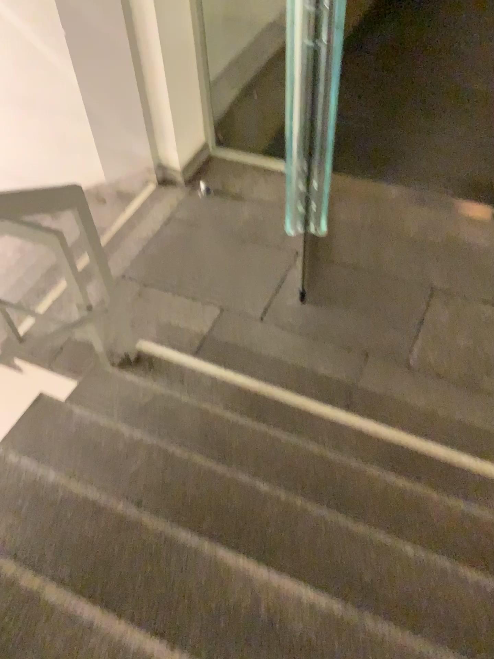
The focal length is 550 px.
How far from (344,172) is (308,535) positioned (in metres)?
2.67

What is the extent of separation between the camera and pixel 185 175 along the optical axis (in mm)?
3758

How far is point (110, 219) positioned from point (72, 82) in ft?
2.86

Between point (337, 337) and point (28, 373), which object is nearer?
point (337, 337)

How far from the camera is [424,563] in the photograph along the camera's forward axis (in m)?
1.63

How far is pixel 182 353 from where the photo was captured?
8.90ft

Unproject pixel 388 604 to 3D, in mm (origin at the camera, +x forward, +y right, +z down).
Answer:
(1540, 399, 790)

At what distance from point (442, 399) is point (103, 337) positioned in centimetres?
156

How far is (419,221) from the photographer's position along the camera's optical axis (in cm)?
335

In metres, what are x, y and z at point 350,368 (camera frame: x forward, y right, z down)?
(2.67, 0.51, 0.22)

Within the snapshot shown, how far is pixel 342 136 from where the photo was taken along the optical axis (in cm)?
403

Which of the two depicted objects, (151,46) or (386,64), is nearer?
(151,46)

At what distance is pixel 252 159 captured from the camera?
3.86 m

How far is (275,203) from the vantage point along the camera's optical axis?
3.53 metres

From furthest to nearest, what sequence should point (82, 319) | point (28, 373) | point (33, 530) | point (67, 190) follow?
point (28, 373)
point (82, 319)
point (67, 190)
point (33, 530)

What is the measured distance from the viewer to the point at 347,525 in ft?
5.67

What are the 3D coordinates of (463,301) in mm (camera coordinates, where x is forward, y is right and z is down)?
(2918, 1153, -114)

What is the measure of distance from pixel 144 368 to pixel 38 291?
135cm

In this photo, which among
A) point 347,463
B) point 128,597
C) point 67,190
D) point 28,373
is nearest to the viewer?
point 128,597

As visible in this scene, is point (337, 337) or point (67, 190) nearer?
point (67, 190)

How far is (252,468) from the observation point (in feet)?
6.59

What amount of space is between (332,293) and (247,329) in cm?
52

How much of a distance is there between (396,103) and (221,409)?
3186 millimetres
